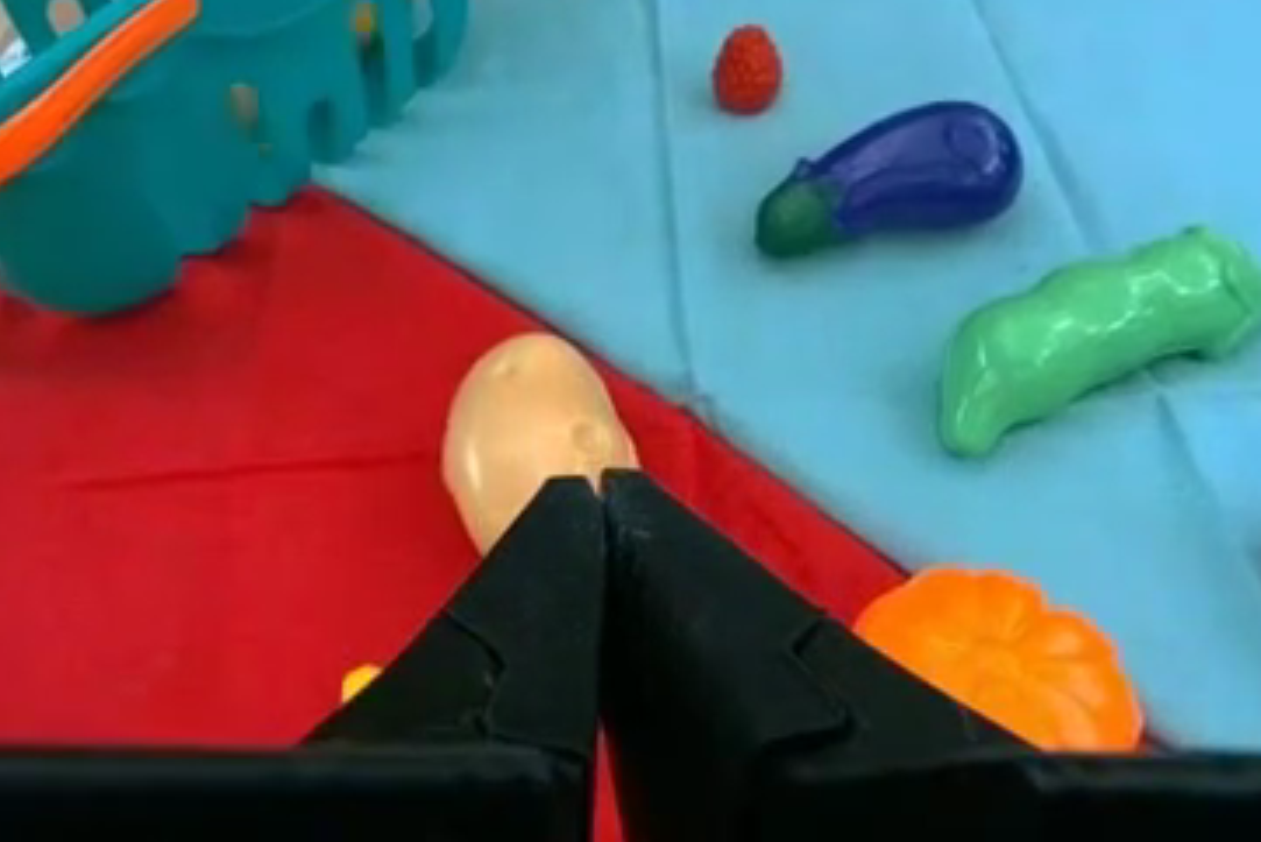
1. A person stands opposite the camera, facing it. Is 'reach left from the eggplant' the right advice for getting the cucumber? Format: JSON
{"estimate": "yes"}
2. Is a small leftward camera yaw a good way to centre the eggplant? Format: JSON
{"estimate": "no"}
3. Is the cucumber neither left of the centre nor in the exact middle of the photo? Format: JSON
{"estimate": "yes"}
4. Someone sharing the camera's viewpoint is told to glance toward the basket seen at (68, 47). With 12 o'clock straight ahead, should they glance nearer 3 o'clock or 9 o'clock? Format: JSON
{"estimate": "9 o'clock"}
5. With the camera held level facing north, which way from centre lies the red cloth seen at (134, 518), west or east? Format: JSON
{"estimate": "west"}
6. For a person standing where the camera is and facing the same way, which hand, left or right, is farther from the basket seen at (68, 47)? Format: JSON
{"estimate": "right"}
